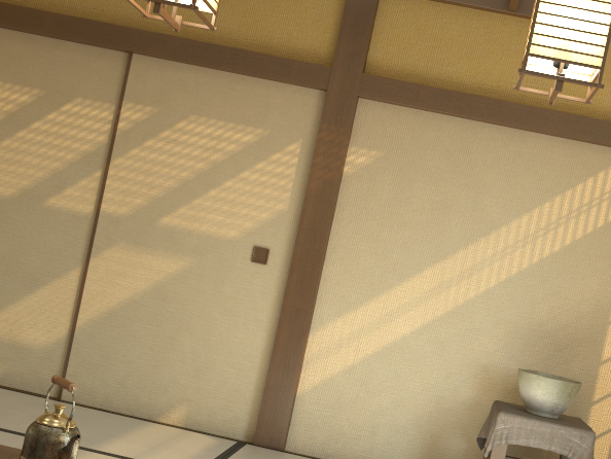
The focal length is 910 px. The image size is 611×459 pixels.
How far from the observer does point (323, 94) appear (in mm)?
5731

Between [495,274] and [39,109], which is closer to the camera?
[495,274]

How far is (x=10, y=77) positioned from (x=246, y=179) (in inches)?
65.8

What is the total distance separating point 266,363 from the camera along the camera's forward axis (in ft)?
18.6

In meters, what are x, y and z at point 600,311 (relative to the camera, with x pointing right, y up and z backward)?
(1.78, -0.49, -5.37)

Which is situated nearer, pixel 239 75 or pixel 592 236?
pixel 592 236

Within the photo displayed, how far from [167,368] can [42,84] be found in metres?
1.98

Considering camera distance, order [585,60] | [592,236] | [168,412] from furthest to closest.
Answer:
[168,412], [592,236], [585,60]

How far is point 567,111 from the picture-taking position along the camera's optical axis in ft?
18.0

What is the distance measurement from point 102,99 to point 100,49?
31 cm

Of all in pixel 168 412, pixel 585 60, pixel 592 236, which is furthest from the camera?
pixel 168 412

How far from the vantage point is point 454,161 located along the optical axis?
18.3ft

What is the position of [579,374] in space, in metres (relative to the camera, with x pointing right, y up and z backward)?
(1.66, -0.87, -5.37)

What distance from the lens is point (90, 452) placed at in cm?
466

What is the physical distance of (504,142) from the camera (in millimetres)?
5531

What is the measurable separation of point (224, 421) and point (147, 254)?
3.78ft

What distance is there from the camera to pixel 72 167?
235 inches

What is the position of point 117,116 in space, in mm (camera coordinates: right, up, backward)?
(-1174, 704, -5926)

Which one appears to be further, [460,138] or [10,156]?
[10,156]

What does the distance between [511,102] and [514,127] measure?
15 cm

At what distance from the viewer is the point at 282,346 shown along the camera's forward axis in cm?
559

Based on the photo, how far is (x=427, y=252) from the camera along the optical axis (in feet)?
18.2

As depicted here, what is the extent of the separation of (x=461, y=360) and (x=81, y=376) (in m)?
2.39
